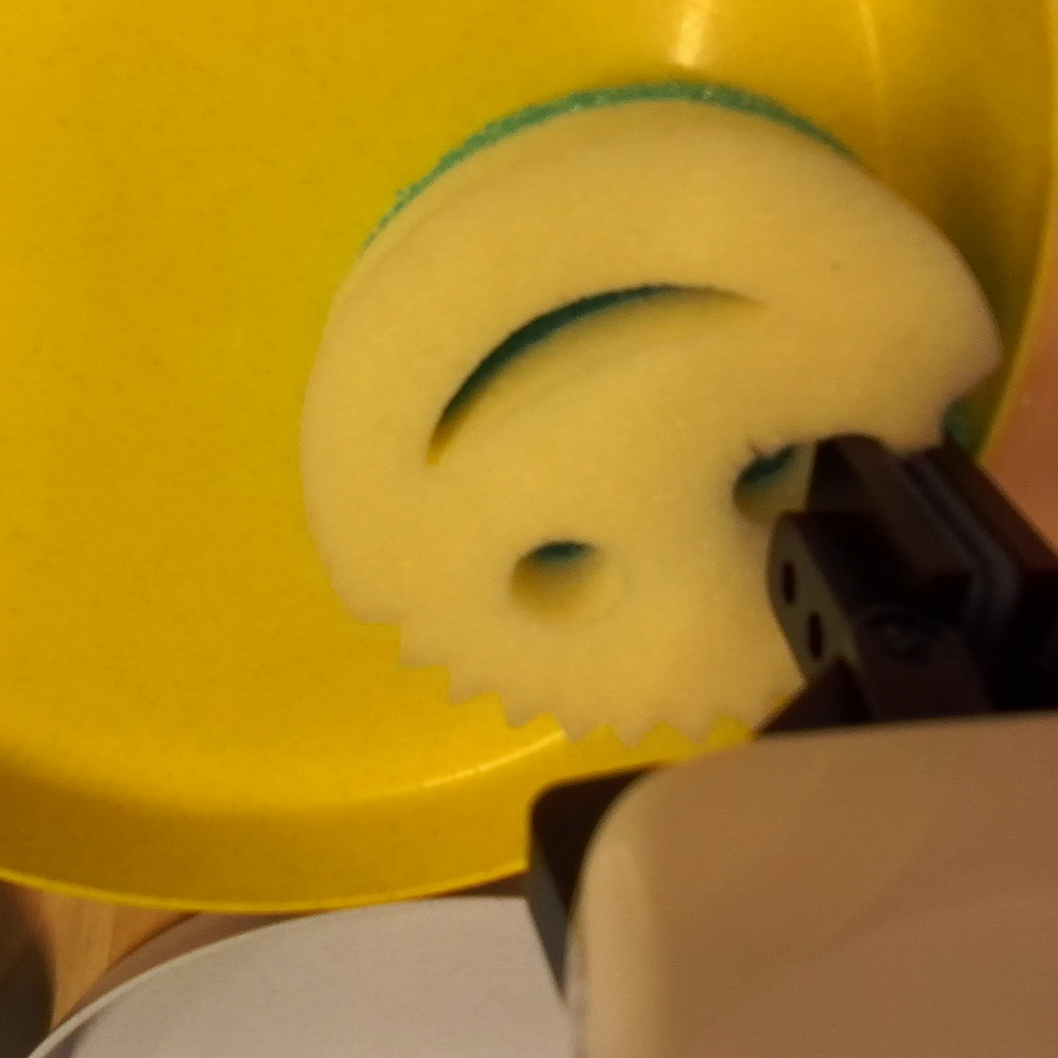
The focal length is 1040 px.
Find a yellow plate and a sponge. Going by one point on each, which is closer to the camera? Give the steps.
Yellow plate: pixel (22, 433), depth ≈ 18.5 cm
Sponge: pixel (598, 442), depth ≈ 14.8 cm
Comparison: 14.8 < 18.5
Answer: sponge
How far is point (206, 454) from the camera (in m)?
0.190
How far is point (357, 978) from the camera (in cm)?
27.0
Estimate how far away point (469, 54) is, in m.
0.158
